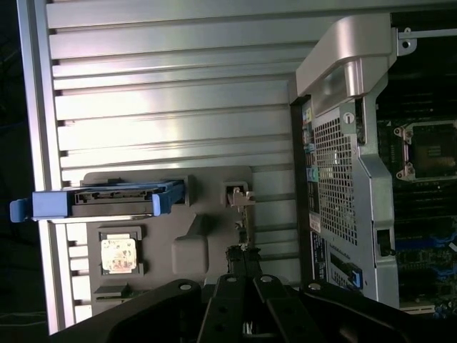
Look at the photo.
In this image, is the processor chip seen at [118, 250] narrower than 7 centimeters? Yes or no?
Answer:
yes
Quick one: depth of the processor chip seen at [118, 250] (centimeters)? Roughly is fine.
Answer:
approx. 35 centimeters
